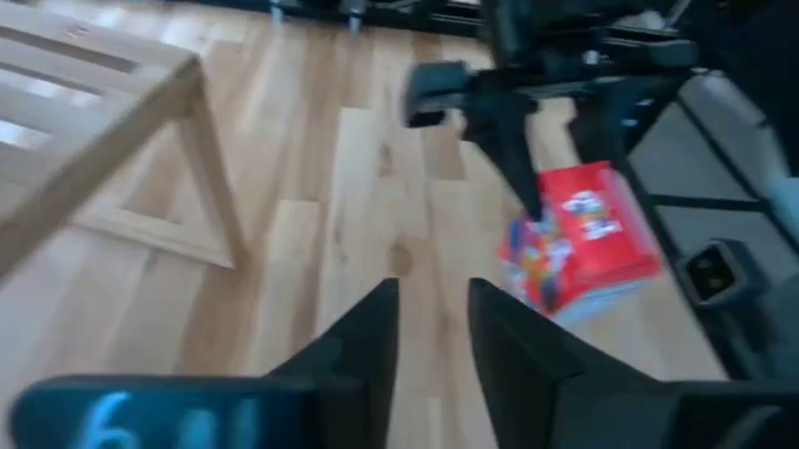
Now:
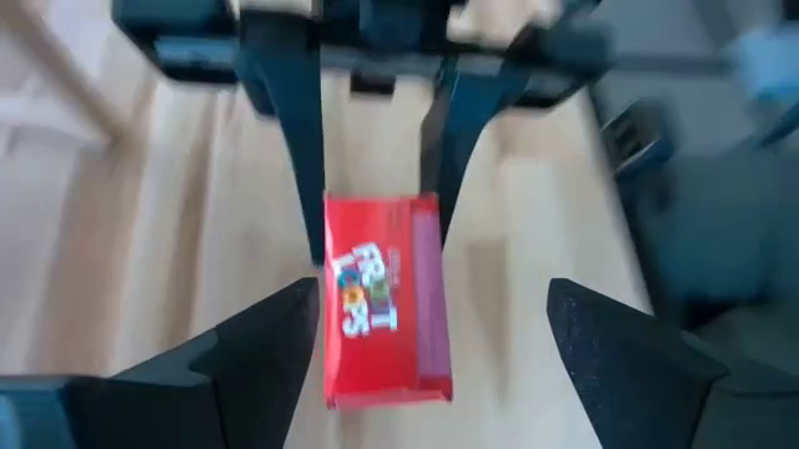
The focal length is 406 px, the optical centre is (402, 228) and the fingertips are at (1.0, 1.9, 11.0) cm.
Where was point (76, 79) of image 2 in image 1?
[232, 209]
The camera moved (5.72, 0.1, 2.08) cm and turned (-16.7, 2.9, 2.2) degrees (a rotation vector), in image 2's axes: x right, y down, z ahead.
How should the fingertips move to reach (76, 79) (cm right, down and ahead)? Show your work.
Match in image 1: (232, 209)
Lens distortion: small
Corrected for the turn = (232, 209) rotated by (16.7, -2.9, -2.2) degrees = (194, 91)
Shift in x = 194 − 76 = 118 px
Pixels from centre = 194 − 402 = -208 px
Depth = (focal length × move right − pixels from centre × move ahead) / shift = (406 × 5.72 − (-208) × 2.08) / 118 = (2322.32 − (-432.64)) / 118 = 2754.96 / 118 = 23.3 cm
Right of the camera ≈ -19.0 cm
Down from the camera ≈ -8.7 cm
Offset = (right, down, depth) − fingertips = (-19.0, -8.7, 23.3) − (1.0, 1.9, 11.0) = (-20.0, -10.6, 12.3) cm
Between the fingers? no
